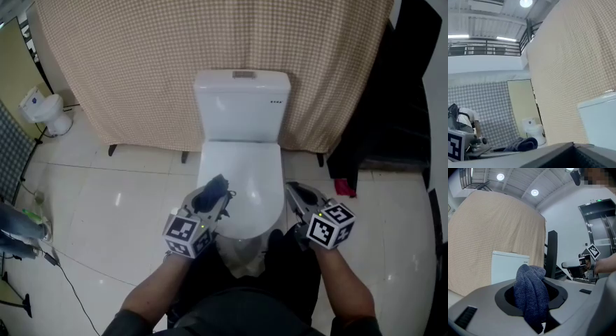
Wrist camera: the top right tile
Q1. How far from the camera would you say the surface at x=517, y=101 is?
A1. 2.95 m

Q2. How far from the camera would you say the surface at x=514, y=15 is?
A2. 5.41 m

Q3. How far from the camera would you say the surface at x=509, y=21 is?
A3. 5.46 m

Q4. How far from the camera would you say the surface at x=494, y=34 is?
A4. 5.99 m

